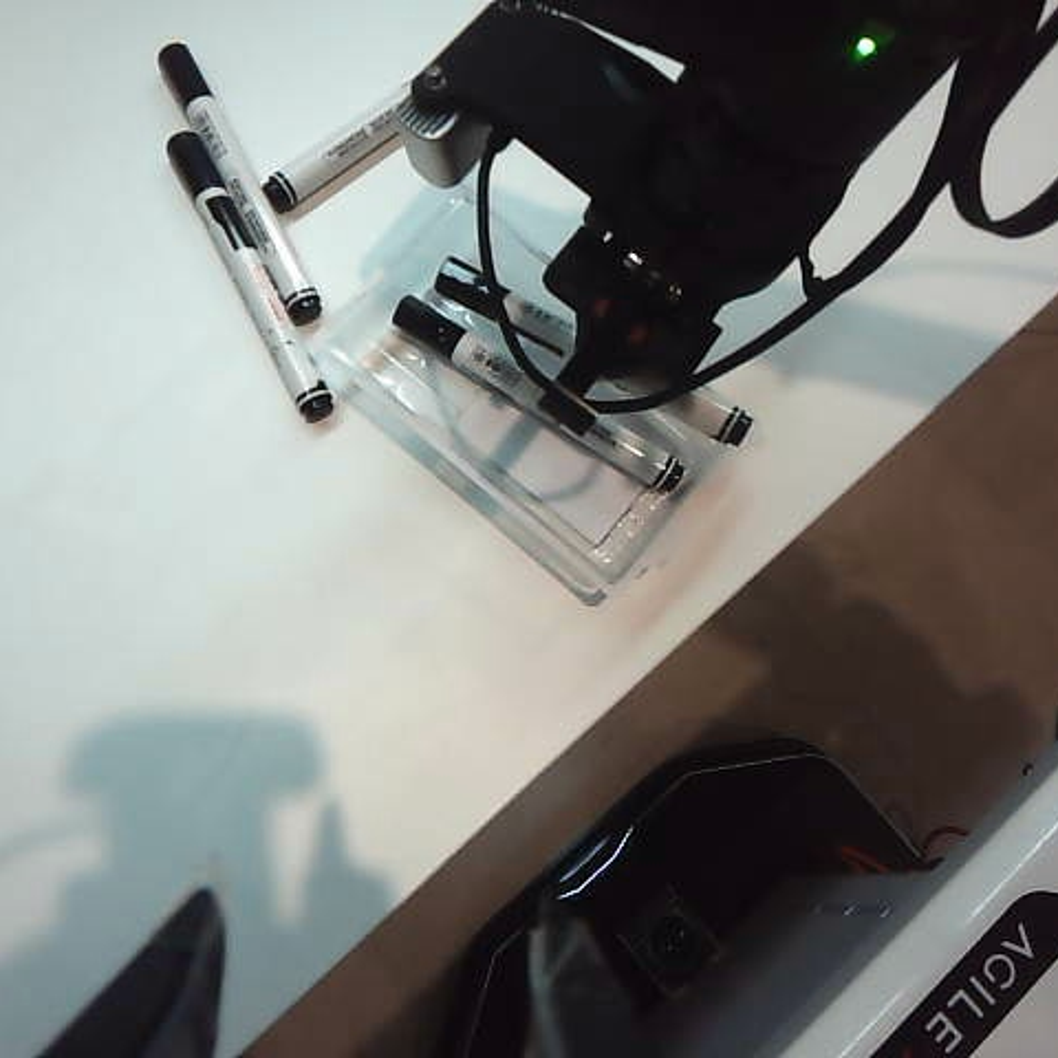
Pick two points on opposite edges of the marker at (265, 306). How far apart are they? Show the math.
Physical size ≈ 14.5 cm
Opposite edges: (179, 135), (321, 417)
Apparent size = √((321 - 179)² + (417 - 135)²) = 316 px
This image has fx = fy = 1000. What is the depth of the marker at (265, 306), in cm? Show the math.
Depth = focal length × physical size / apparent size = 1000 × 14.5 / 316 = 45.9 cm
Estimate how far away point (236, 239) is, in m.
0.443
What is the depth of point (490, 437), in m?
0.439
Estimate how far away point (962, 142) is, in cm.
25.5
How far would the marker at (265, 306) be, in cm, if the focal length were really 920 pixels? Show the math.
Depth = focal length × physical size / apparent size = 920 × 14.5 / 316 = 42.2 cm
